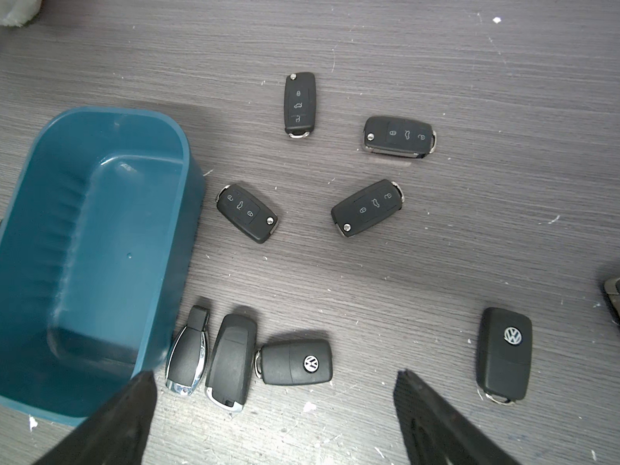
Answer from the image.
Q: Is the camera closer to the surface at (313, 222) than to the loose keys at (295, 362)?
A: No
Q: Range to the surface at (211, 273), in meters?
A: Roughly 0.260 m
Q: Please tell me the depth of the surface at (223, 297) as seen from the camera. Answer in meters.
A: Roughly 0.255 m
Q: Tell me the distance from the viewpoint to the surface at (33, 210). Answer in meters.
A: Roughly 0.219 m
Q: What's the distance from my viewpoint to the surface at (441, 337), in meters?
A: Roughly 0.241 m
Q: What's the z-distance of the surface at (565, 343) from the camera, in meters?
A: Roughly 0.238 m
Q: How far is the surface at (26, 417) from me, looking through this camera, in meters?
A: Roughly 0.241 m
